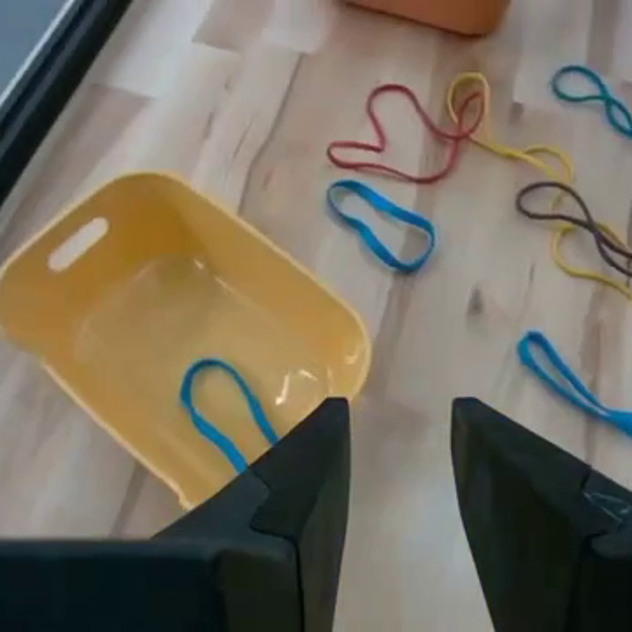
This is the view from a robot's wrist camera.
What's the left-right separation from the fingertips to the yellow plastic tub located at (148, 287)? Report lengths in metres. left by 0.119 meters
Does the TCP fall short of the yellow plastic tub after 0.4 meters along its heading? Write 1 for yes and 0 for no. 0
